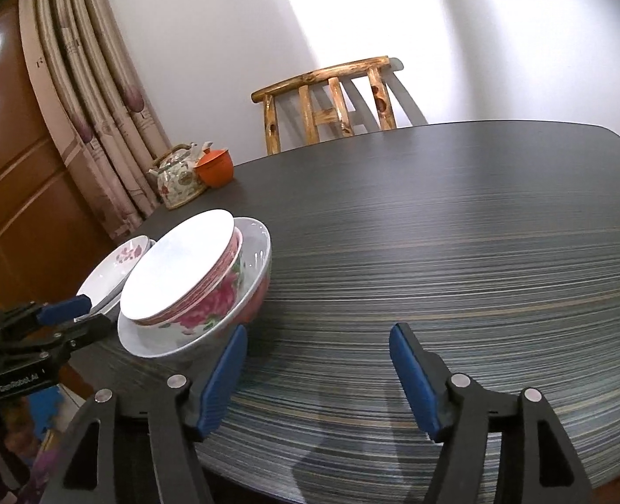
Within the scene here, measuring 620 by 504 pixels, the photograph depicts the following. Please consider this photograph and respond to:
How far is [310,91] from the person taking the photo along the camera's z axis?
2.155 ft

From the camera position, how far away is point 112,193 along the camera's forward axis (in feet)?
2.54

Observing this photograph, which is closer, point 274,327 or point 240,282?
point 240,282

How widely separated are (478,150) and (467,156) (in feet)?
0.11

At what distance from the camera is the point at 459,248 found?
0.20 m

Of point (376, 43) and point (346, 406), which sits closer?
point (346, 406)

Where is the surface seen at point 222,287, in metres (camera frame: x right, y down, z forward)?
(-0.053, 0.021, 0.157)

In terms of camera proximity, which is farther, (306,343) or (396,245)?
(396,245)

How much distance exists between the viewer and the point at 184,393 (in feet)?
0.22

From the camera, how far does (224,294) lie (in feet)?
0.52

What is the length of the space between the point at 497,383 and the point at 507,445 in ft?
0.26

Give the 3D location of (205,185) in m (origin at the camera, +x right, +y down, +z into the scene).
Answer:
(-0.244, -0.154, 0.583)

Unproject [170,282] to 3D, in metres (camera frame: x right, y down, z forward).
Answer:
(-0.092, 0.019, 0.159)

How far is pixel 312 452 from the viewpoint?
0.398 feet

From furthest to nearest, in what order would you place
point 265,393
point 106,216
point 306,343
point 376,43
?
point 106,216, point 376,43, point 306,343, point 265,393

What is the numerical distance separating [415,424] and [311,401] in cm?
6.5

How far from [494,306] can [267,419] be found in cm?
17.0

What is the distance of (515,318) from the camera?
138 millimetres

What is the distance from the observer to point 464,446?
4.5 centimetres

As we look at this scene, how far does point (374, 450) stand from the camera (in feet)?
0.37

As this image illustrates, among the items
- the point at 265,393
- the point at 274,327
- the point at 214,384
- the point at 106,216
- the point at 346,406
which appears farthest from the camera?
the point at 106,216

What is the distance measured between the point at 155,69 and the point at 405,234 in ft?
3.56

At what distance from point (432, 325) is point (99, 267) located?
488 millimetres
